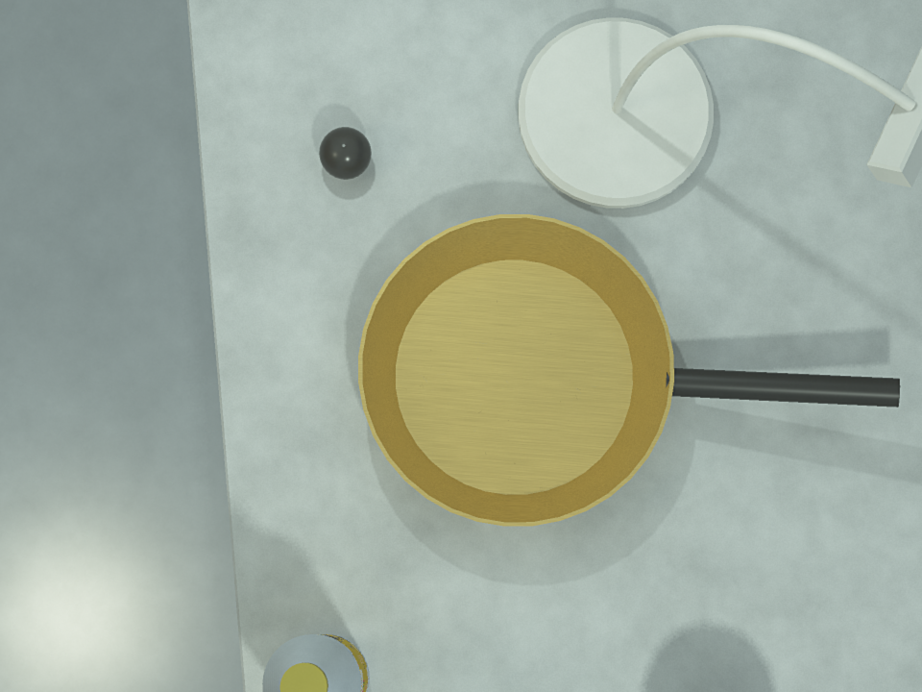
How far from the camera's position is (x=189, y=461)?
85.27 inches

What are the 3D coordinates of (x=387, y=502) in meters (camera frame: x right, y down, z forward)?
(-0.057, 0.121, 1.289)

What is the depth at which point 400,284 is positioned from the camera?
128.3 centimetres

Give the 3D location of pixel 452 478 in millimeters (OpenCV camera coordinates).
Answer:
(-6, 102, 1288)

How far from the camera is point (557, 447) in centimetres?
129.4

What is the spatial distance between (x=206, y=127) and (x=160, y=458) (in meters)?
0.91

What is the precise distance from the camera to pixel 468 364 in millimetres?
1304

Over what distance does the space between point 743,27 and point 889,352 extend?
1.161 feet

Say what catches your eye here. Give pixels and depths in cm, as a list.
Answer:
- ball (345,153): 129.4 cm

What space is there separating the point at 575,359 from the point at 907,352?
0.26 meters

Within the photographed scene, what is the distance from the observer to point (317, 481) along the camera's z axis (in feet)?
4.24

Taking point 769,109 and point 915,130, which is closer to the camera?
point 915,130

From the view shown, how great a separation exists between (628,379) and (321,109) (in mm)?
328

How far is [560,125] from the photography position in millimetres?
1323

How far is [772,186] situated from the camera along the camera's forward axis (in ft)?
4.38

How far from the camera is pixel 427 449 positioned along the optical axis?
1292 millimetres

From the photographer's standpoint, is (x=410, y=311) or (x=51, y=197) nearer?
(x=410, y=311)

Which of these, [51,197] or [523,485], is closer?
[523,485]
